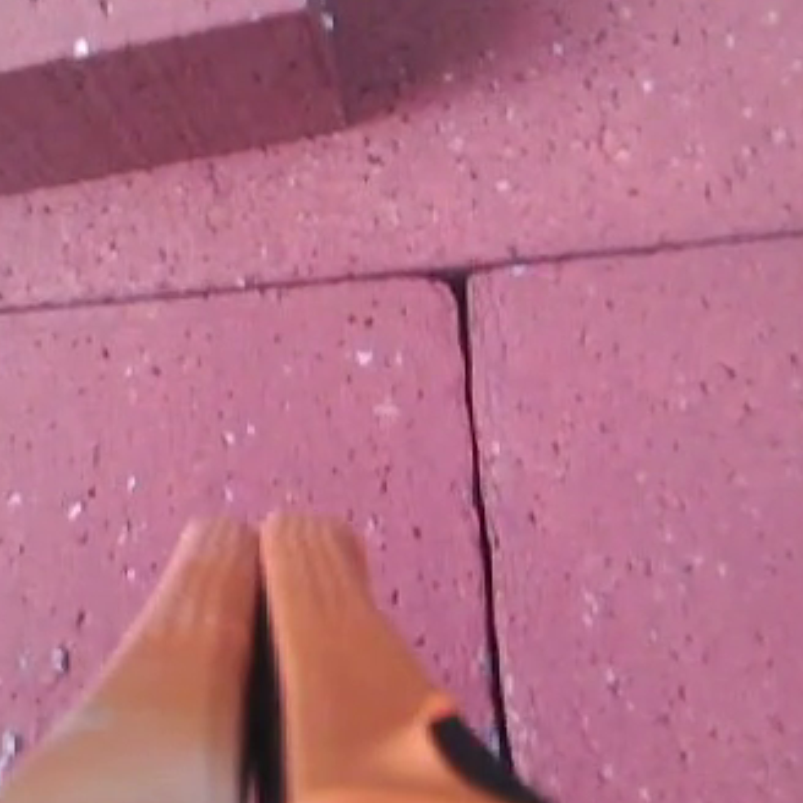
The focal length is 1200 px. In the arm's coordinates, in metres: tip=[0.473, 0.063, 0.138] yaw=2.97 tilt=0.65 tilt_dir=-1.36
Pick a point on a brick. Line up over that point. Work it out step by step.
Brick: pixel (772, 459)
Spot straight below the gripper: (418, 591)
Offset right in the image ≈ 0.064 m
Offset up in the image ≈ 0.024 m
Image right, in the arm's axes = (cos(yaw), sin(yaw)) = (cos(2.97), sin(2.97)) = (-0.985, 0.171)
Image up, in the arm's axes = (-sin(yaw), cos(yaw)) = (-0.171, -0.985)
Move = offset right * image right + offset up * image up = 0.064 * (-0.985, 0.171) + 0.024 * (-0.171, -0.985) = (-0.067, -0.013) m
Target = tip + move = (0.473, 0.063) + (-0.067, -0.013) = (0.406, 0.050) m
Length of the move = sqrt((-0.067)^2 + (-0.013)^2) = 0.068 m
Lined up already (within 0.02 m)? 0.068 >= 0.02, so no
